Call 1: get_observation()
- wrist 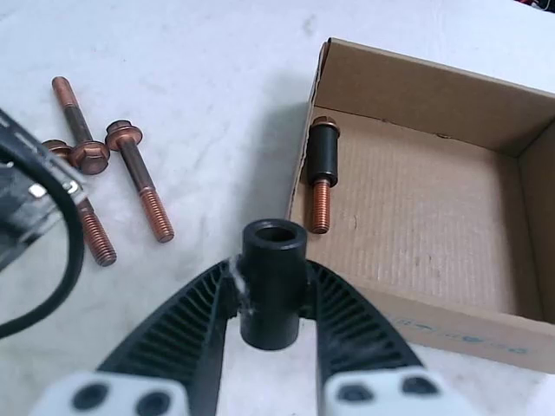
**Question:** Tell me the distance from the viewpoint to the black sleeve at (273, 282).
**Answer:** Depth: 4.5in.

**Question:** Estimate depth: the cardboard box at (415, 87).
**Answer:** 9.5in, roughly.

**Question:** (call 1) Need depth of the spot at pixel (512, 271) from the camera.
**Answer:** Its depth is about 9.3in.

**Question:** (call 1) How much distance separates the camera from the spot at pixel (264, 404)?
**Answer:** It's roughly 6.9in from the lens.

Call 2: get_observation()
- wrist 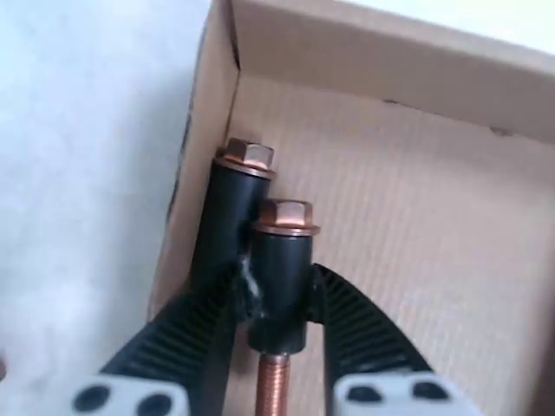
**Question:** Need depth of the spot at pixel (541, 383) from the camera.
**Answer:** 5.9in.

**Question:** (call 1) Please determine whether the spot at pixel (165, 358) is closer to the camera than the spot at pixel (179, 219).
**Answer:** yes

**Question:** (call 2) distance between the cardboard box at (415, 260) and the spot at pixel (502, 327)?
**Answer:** 1.7in or so.

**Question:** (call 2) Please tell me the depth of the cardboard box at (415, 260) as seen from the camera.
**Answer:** Roughly 5.6in from the viewpoint.

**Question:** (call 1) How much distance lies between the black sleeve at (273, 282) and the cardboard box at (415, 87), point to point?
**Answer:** 7.1in

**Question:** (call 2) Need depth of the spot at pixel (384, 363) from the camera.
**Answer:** The camera is 3.3in from the spot at pixel (384, 363).

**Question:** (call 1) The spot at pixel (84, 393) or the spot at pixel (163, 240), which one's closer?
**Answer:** The spot at pixel (84, 393) is closest.

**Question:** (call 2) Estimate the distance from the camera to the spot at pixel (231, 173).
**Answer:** Estimated at 4.6in.

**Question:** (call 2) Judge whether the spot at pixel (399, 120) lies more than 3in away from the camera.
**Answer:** yes

